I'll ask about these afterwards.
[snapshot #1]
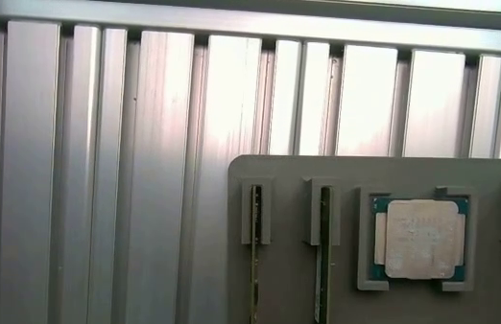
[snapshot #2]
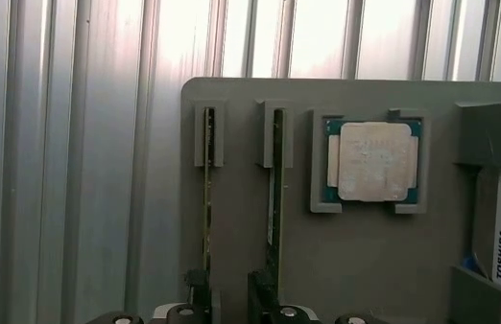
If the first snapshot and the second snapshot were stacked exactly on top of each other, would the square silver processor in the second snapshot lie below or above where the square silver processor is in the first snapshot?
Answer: Above.
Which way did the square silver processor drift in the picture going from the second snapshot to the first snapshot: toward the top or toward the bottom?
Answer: Toward the bottom.
